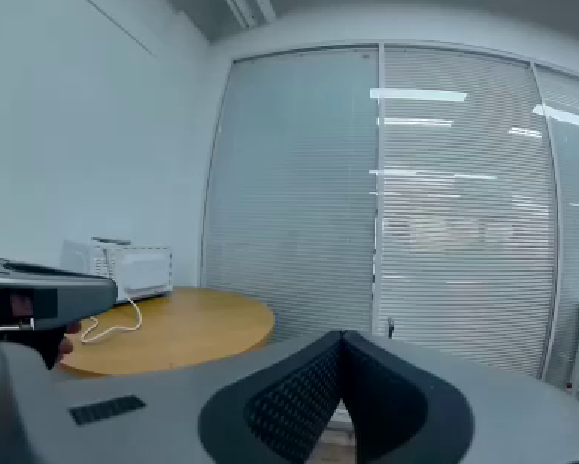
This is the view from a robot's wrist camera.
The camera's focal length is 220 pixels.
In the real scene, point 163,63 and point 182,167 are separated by 63.4 cm, point to point.
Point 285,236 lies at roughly 112.3 cm from the camera.
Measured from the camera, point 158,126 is 117.9 cm away.
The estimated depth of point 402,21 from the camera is 91.2 cm.
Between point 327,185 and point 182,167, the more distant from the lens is point 182,167.
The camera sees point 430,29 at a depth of 84.9 cm.
